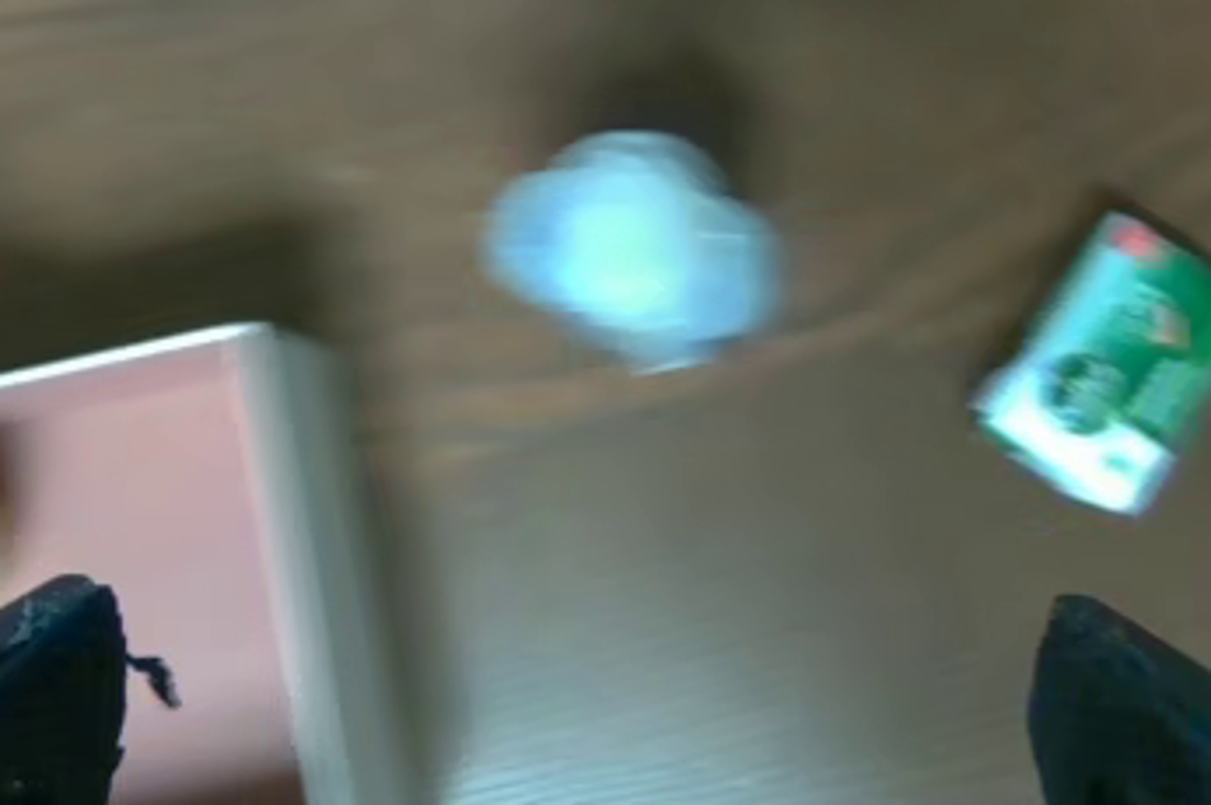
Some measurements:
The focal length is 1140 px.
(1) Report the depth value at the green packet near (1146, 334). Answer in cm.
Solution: roughly 37.8 centimeters
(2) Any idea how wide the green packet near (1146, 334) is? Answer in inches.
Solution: roughly 2.3 inches
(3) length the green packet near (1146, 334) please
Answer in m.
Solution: roughly 0.092 meters
